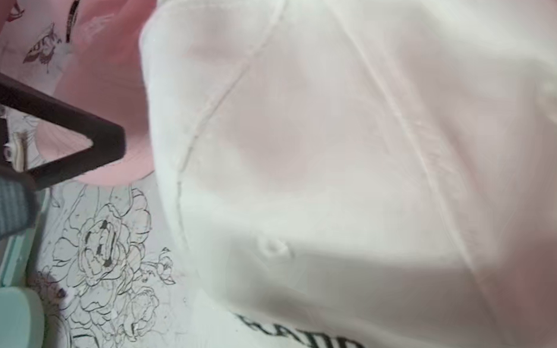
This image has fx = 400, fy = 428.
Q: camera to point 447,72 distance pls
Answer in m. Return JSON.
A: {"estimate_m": 0.080}
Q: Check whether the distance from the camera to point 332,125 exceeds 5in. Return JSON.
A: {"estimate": false}
